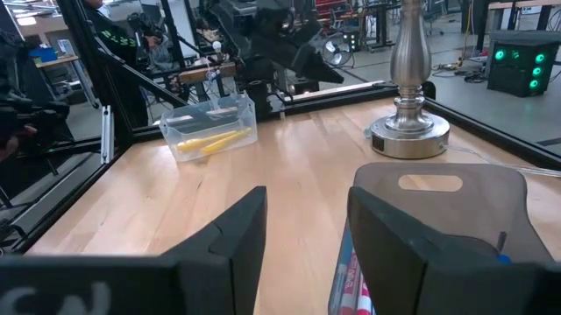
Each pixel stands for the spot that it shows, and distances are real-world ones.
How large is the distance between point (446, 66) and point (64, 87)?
475.4 cm

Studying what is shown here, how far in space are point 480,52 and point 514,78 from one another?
1.073m

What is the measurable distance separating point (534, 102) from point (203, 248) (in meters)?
3.384

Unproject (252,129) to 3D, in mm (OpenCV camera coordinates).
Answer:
(-58, -60, 608)

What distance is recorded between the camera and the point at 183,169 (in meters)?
0.521

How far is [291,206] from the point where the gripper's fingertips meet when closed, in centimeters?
25.6

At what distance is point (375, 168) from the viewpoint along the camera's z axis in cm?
29.9

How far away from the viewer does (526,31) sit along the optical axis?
2.800 m

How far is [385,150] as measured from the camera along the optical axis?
18.45 inches

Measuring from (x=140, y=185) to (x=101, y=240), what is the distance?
0.139m

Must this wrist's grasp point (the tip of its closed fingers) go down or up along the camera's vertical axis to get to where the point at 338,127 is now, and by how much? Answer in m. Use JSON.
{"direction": "up", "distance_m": 0.080}

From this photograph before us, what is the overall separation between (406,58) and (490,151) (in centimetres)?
19.6

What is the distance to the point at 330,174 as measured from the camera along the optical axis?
411 millimetres

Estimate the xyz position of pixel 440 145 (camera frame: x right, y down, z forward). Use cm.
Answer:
(25.0, -1.9, 43.9)

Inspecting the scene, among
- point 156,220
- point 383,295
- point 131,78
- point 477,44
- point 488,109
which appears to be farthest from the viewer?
point 477,44

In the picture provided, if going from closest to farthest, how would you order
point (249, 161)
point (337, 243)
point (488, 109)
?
point (337, 243) → point (249, 161) → point (488, 109)

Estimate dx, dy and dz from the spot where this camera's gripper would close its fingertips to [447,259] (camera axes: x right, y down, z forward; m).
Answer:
(0.024, 0.002, -0.051)

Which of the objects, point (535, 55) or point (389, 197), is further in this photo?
point (535, 55)

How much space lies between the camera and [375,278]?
0.082 m

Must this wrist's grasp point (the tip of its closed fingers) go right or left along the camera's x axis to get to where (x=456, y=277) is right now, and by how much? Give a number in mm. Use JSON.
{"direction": "right", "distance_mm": 21}

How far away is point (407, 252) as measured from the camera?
0.214ft

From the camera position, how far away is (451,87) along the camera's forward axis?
3.178 metres

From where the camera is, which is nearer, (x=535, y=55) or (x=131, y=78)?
(x=131, y=78)

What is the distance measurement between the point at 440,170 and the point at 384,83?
1.806ft

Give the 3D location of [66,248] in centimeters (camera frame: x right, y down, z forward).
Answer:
(-28.2, 12.1, 37.4)

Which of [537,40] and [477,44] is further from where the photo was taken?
[477,44]

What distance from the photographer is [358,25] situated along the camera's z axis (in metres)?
3.853
